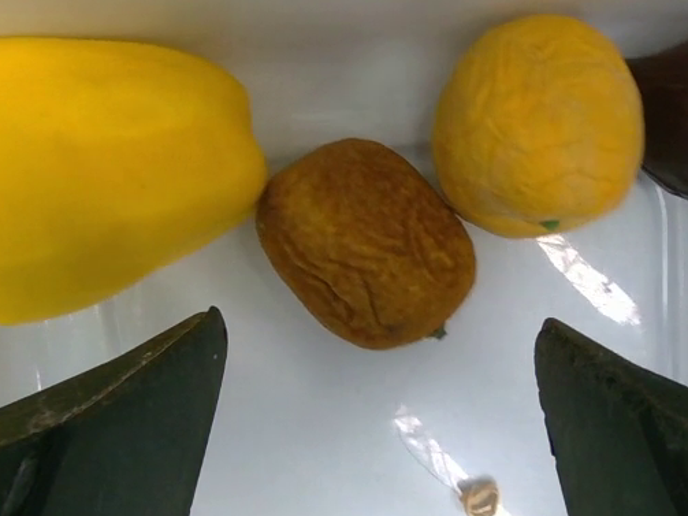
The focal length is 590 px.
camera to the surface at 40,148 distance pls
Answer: 14.4 centimetres
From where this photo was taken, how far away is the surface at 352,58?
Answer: 18.6 centimetres
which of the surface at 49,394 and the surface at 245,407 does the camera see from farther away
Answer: the surface at 245,407
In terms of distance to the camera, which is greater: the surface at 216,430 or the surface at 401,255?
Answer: the surface at 216,430
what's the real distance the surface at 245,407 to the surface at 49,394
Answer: 12.4 centimetres
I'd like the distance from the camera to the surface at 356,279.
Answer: 16.3 centimetres
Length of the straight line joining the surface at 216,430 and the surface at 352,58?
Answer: 13.9 centimetres
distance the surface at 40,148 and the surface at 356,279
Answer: 8.4 centimetres
